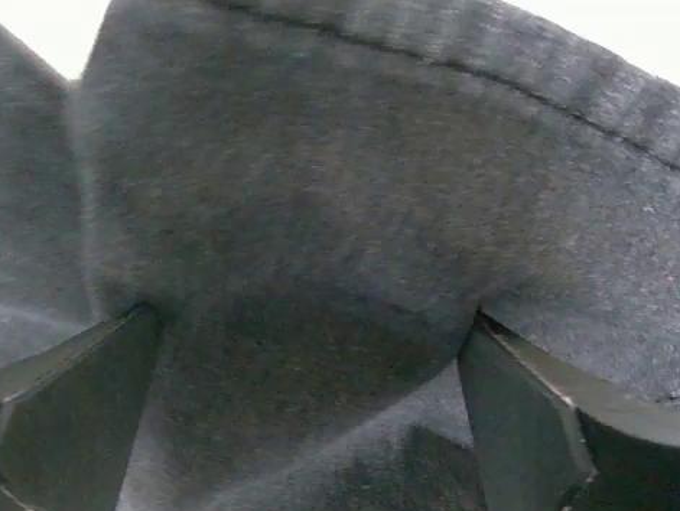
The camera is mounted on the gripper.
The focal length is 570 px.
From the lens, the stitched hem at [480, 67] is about 4.4 inches away.
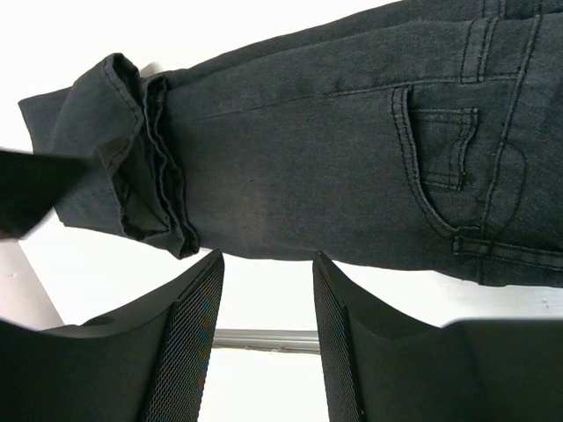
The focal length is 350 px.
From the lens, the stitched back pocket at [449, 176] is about 8.4 inches away.
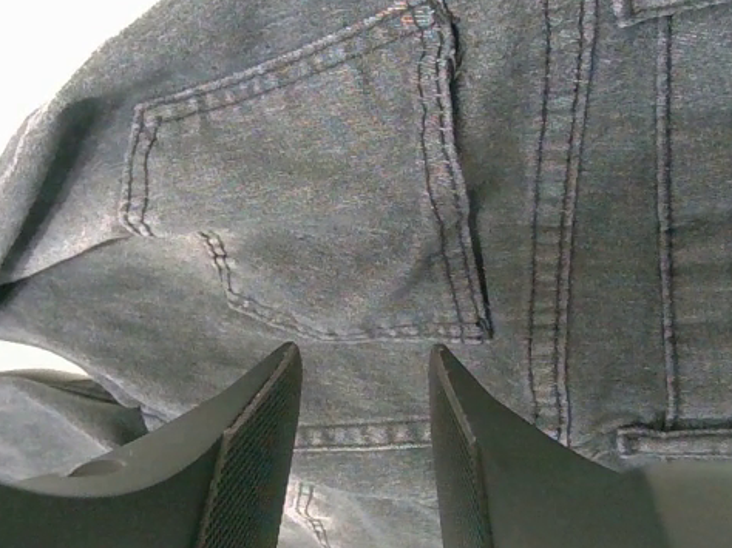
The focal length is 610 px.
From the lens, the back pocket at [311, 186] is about 8.2 inches away.
